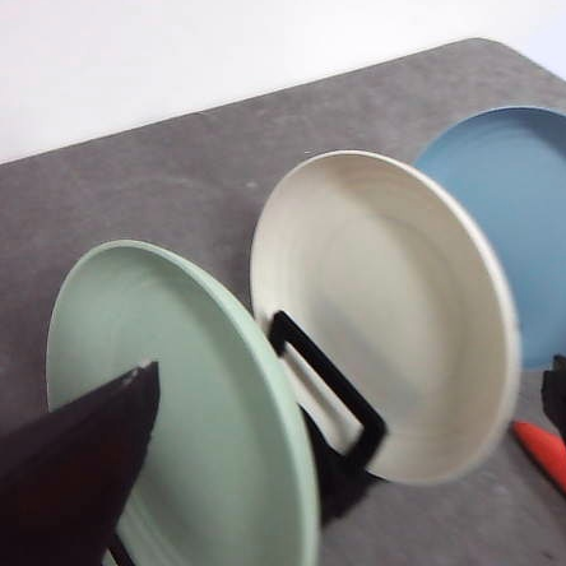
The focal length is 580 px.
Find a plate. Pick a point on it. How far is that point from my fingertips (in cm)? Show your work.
Where the fingertips would meet: pixel (354, 377), depth ~ 13.3 cm
Plate: pixel (366, 253), depth ~ 35.9 cm
Forward = object depth - fingertip depth = 35.9 - 13.3 = 22.6 cm
Right of the fingertips ~ 0.7 cm
Down from the fingertips ~ -3.2 cm
Total distance = sqrt(forward**2 + right**2 + down**2) = sqrt(22.6**2 + 0.7**2 + (-3.2)**2) = 22.8 cm
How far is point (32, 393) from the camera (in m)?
0.396
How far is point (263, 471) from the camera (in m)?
0.251
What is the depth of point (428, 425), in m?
0.343
